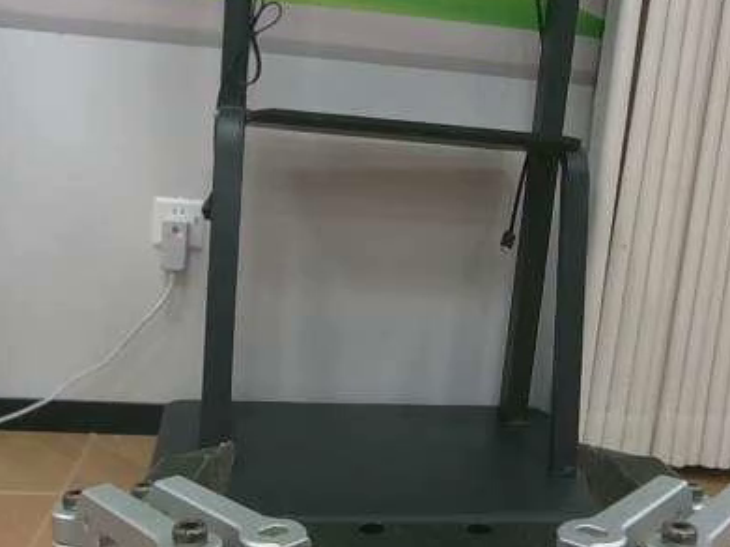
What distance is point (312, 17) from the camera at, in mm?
About 1252 mm.
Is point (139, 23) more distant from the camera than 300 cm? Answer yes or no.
No.
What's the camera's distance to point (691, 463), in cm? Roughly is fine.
About 131 cm.
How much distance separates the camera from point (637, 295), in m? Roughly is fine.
About 1.25 m.
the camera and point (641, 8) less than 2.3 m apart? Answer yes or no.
Yes.
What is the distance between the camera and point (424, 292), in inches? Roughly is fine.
About 54 in.
